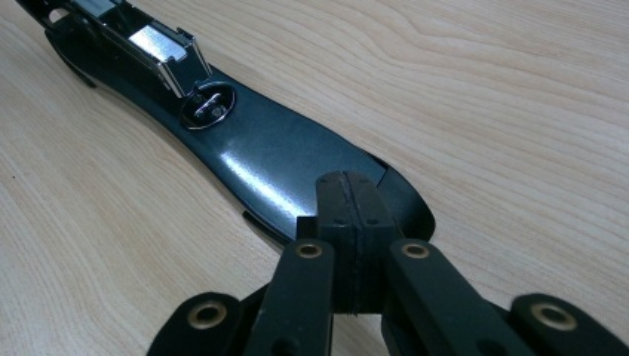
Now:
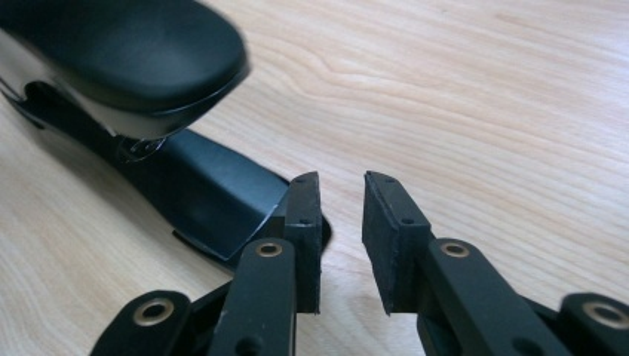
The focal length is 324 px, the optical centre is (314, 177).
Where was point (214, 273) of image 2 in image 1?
hidden
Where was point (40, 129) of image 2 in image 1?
[91, 88]
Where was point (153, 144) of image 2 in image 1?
[220, 110]
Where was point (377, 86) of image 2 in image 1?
[478, 53]
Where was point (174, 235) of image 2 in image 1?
[244, 216]
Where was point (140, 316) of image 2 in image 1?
on the gripper
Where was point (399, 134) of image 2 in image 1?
[510, 112]
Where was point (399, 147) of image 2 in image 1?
[511, 128]
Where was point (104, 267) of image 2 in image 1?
[166, 248]
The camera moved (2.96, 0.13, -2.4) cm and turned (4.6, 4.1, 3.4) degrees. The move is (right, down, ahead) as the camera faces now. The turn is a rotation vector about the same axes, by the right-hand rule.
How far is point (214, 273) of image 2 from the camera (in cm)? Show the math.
Same point in image 1: hidden, so can't triangulate
Depth by eye ≈ 14.3 cm
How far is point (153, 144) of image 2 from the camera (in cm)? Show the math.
Same point in image 1: (220, 110)
Lens distortion: small
Without the rotation = (220, 110) rotated by (-4.6, -4.1, -3.4) degrees = (193, 142)
Parallax in x = 193 − 153 = 40 px
Pixels from centre = 193 − 314 = -121 px
Depth = (focal length × move right − pixels from centre × move ahead) ÷ parallax = (324 × 2.96 − (-121) × (-2.4)) ÷ 40 = (959.04 − 290.4) ÷ 40 = 668.64 ÷ 40 = 16.7 cm
